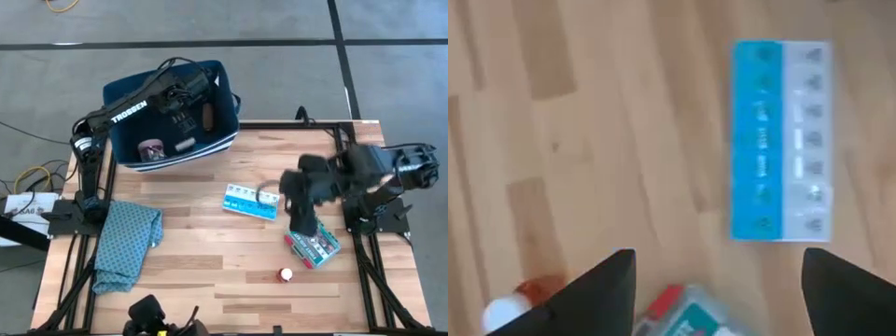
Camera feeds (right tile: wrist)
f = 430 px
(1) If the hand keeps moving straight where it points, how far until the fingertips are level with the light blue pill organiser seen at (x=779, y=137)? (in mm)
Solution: 284 mm
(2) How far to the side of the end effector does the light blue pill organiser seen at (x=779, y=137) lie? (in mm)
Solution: right: 79 mm
